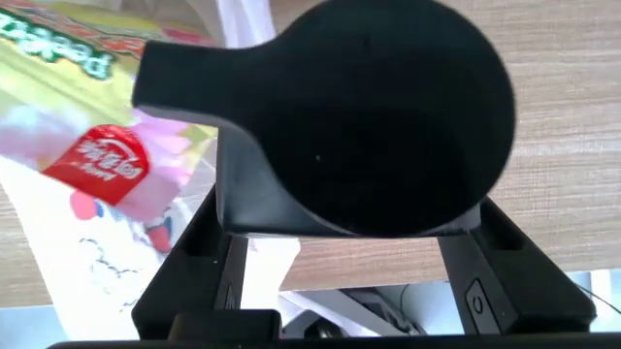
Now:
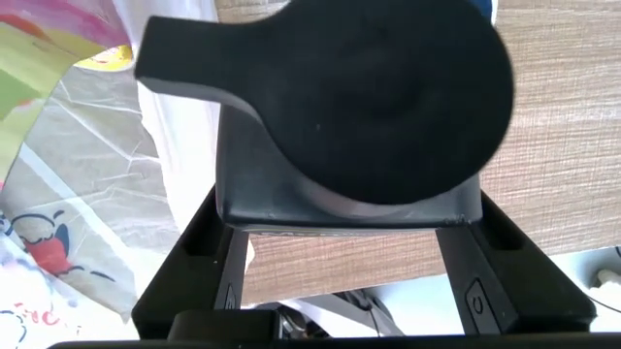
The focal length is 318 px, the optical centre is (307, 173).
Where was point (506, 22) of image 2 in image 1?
hidden
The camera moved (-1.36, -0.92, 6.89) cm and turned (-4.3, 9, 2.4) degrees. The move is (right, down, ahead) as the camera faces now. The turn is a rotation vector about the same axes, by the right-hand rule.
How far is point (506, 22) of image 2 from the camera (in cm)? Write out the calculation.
In image 1: hidden, so can't triangulate
Estimated depth ≈ 20.3 cm
